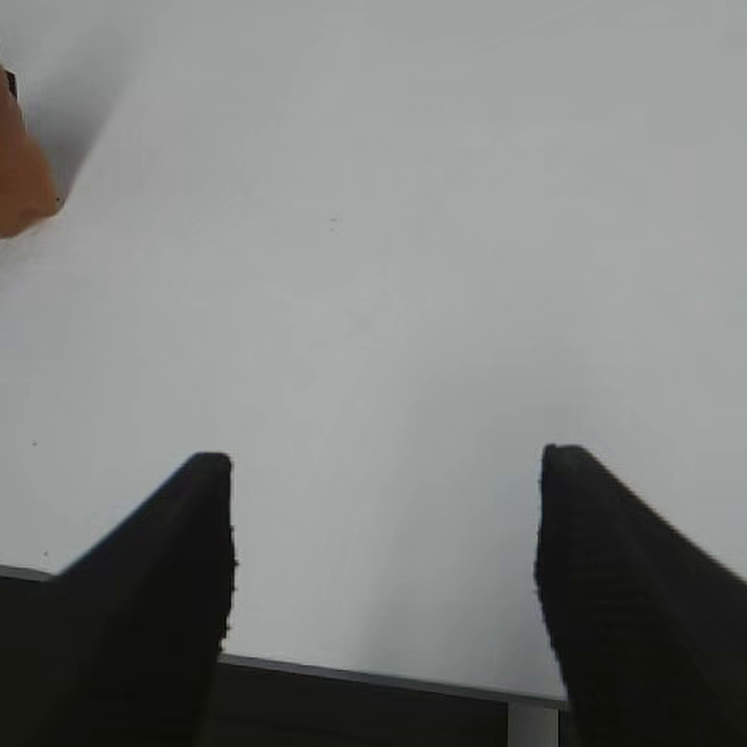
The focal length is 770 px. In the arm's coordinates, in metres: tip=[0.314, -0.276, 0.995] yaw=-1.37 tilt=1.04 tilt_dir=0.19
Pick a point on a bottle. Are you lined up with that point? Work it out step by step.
Bottle: pixel (5, 189)
Spot straight below the gripper: (370, 743)
Offset right in the picture ≈ -0.207 m
Offset up in the picture ≈ 0.282 m
Picture right, in the arm's axes = (cos(yaw), sin(yaw)) = (cos(-1.37), sin(-1.37)) = (0.199, -0.980)
Picture up, in the arm's axes = (-sin(yaw), cos(yaw)) = (0.980, 0.199)
Move = offset right × picture right + offset up × picture up = -0.207 × (0.199, -0.980) + 0.282 × (0.980, 0.199) = (0.235, 0.259) m
Target = tip + move = (0.314, -0.276) + (0.235, 0.259) = (0.549, -0.017) m
Length of the move = √(0.235² + 0.259²) = 0.350 m
Lined up (within 0.02 m)? 0.350 ≥ 0.02, so no
